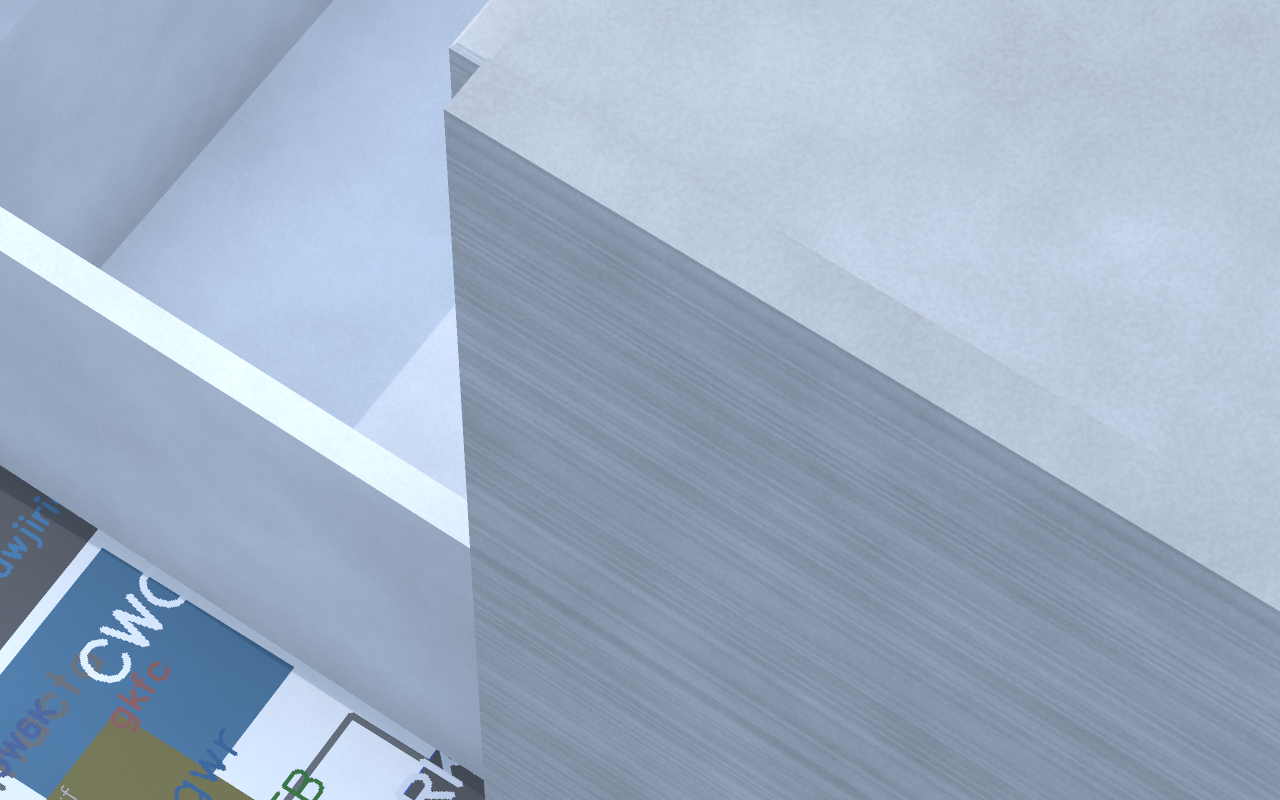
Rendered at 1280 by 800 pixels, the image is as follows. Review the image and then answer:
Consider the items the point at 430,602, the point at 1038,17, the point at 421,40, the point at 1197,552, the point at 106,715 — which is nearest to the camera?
the point at 1197,552

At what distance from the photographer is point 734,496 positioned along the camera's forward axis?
629mm

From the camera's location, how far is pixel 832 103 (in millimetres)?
587

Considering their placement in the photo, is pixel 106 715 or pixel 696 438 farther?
pixel 106 715

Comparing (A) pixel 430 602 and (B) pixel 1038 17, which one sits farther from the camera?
(A) pixel 430 602

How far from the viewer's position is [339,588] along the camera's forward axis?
833 millimetres

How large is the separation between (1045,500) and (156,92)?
1.264ft

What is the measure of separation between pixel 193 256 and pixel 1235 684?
1.343ft

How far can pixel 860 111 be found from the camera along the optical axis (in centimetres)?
58.7

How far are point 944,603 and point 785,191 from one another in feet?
0.243

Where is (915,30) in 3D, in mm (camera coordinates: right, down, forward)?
(41, -55, 594)

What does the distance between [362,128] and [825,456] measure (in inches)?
14.49

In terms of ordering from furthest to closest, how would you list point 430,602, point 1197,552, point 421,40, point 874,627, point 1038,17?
point 421,40
point 430,602
point 874,627
point 1038,17
point 1197,552

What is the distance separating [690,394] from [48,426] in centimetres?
29.0

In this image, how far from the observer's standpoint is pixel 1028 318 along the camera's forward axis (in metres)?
0.571

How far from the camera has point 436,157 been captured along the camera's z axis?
943 millimetres

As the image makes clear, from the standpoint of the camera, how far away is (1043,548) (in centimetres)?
57.8

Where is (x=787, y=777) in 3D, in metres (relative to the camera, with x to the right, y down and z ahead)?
(0.026, 0.067, 0.708)

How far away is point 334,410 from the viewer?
91.1 centimetres

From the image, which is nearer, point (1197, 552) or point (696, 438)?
point (1197, 552)

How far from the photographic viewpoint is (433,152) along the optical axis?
94.4 cm

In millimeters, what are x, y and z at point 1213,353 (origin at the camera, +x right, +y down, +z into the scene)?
(81, -7, 569)

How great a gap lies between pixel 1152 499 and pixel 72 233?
0.404m
